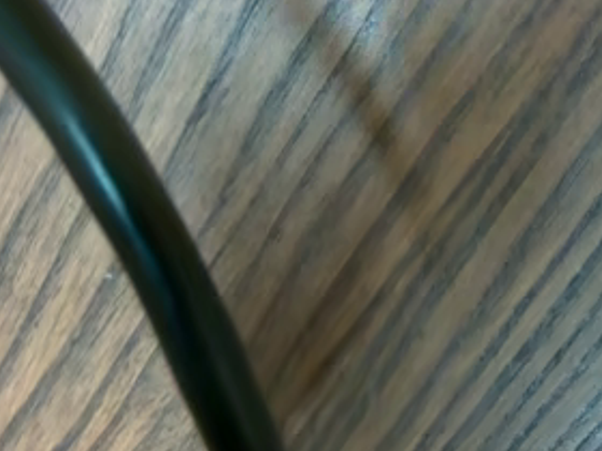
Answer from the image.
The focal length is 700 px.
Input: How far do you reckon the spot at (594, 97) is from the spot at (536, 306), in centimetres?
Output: 3.1 cm.
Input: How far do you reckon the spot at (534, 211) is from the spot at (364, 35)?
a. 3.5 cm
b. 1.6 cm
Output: a
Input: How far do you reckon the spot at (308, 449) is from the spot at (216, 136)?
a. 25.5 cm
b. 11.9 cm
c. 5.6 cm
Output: c
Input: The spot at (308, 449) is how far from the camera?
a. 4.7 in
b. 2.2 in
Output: a
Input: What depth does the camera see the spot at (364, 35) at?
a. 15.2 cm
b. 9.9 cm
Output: b
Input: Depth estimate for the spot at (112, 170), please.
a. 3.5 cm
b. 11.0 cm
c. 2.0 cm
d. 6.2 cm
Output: d
